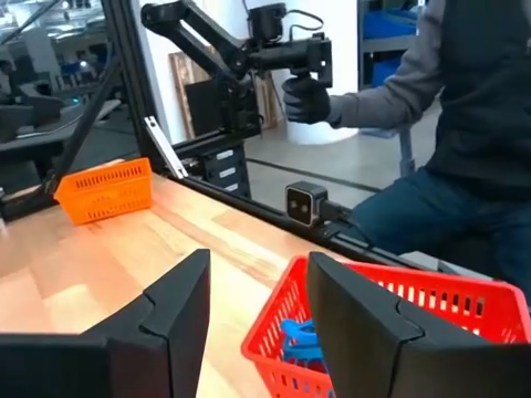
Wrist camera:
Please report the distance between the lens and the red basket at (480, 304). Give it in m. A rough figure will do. 0.24 metres
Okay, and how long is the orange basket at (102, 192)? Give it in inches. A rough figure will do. 5 inches
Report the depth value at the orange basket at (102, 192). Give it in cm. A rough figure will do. 54 centimetres
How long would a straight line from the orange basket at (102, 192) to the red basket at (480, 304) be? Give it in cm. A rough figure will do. 47 centimetres
